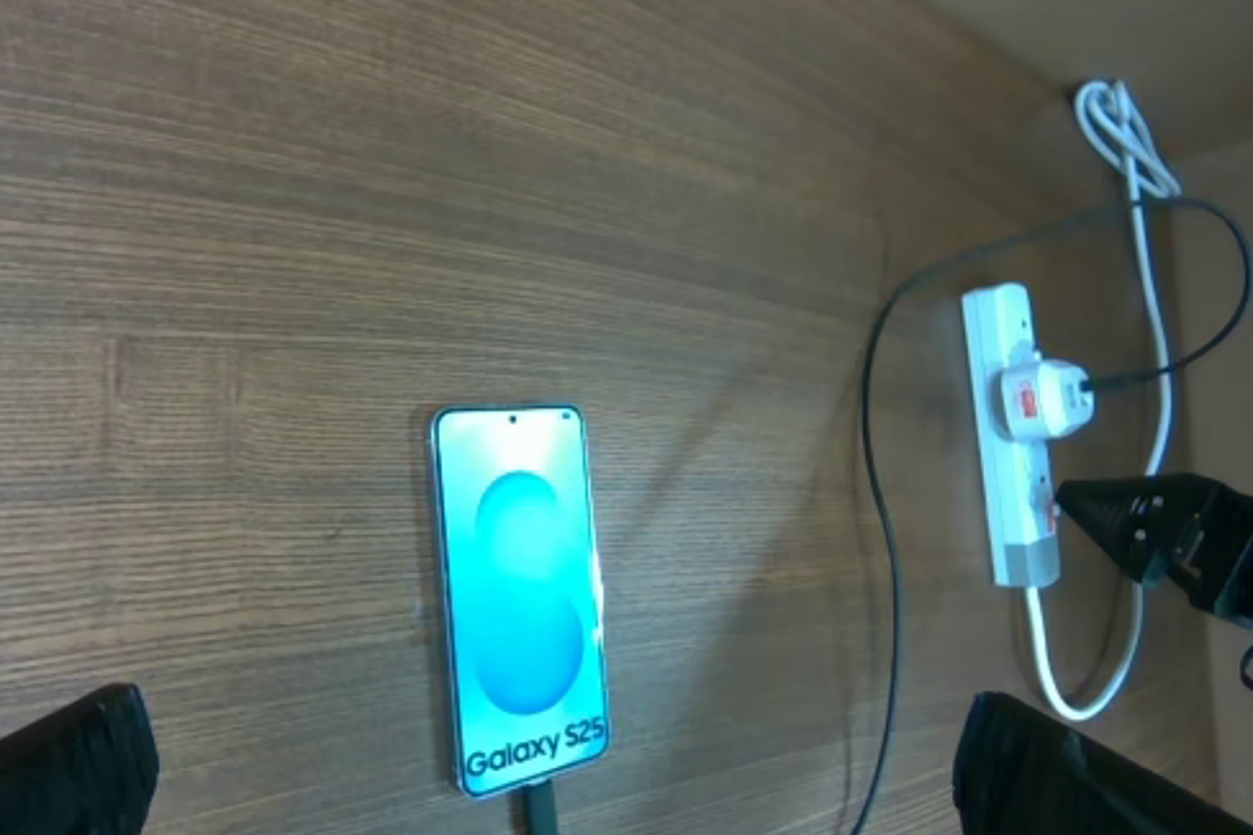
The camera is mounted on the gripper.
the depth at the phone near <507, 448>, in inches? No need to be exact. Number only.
13
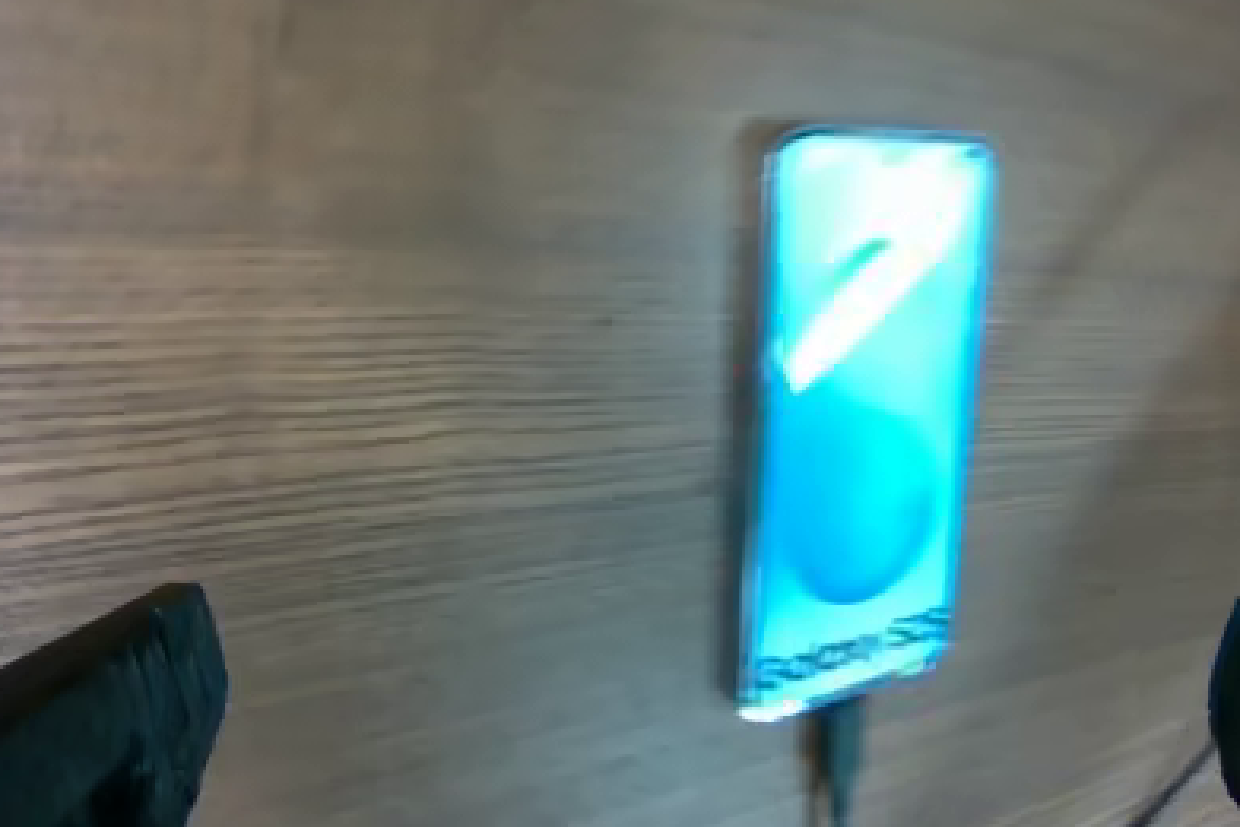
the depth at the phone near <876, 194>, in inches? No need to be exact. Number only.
10
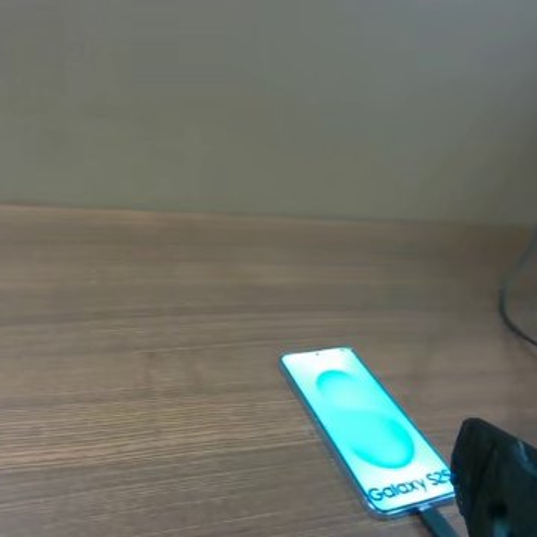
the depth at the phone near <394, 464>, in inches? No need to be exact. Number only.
12
